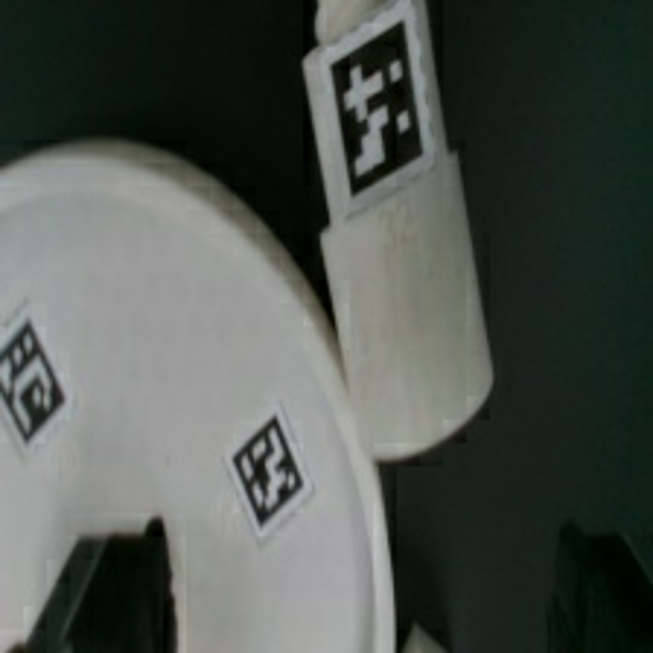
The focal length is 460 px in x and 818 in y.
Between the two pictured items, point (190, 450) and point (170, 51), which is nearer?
point (170, 51)

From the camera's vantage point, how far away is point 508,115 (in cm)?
15.4

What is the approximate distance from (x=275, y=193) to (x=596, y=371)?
12.3cm

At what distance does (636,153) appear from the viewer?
0.514 ft

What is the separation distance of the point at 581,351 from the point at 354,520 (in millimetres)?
91

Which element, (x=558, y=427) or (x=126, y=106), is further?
(x=558, y=427)

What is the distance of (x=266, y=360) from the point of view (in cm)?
16.1

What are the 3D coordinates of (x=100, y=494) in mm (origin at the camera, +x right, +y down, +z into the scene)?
(-85, 36, 171)

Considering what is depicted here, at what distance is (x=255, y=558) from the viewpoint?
0.586 ft

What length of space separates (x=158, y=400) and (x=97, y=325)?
2.5 cm

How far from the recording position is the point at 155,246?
0.151m

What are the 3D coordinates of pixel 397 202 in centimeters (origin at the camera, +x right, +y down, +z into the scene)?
(1.7, -1.7, 11.7)

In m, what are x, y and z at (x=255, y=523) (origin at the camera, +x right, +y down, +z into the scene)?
(-0.029, 0.043, 0.175)

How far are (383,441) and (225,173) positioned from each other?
0.073 metres

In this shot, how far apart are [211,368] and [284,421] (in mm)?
28

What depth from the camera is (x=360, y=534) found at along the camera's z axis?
0.568 feet

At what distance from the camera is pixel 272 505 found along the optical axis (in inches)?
6.83

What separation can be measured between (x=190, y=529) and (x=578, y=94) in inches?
6.37

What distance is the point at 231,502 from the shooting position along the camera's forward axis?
173mm

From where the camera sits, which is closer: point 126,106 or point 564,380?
point 126,106

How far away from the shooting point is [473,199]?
0.521 feet
